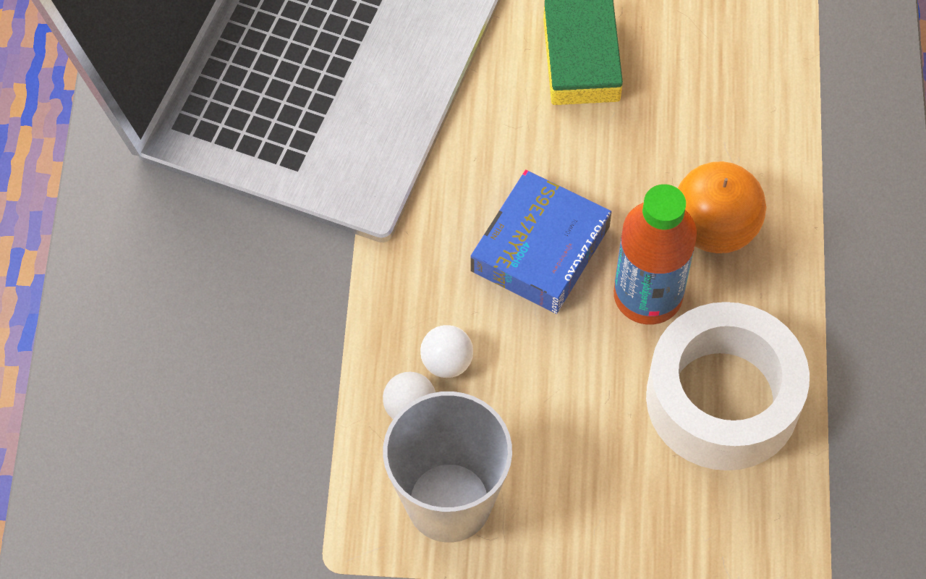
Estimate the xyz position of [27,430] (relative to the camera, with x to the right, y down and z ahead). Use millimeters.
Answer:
(-327, 106, 1431)

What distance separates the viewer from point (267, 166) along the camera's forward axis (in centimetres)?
151.9

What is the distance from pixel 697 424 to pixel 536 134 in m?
0.30

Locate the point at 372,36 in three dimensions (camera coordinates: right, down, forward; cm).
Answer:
(-7.5, -20.9, 157.5)

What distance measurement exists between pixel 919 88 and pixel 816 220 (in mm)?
156

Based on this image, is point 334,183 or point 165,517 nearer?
point 165,517

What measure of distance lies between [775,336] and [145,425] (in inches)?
18.72

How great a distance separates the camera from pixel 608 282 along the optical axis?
148.4cm

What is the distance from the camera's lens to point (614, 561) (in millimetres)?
1381

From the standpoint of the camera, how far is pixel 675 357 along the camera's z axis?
4.600 feet

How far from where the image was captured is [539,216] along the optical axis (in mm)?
1480

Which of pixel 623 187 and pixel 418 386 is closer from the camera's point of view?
pixel 418 386

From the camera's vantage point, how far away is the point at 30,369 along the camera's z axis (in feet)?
4.77

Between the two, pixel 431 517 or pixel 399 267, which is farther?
pixel 399 267

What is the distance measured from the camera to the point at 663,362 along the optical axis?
4.594 ft

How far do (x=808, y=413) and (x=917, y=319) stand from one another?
12.0 cm

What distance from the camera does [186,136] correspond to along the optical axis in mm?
1532

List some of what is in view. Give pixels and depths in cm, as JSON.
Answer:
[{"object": "ball", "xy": [446, 351], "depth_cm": 141.6}]
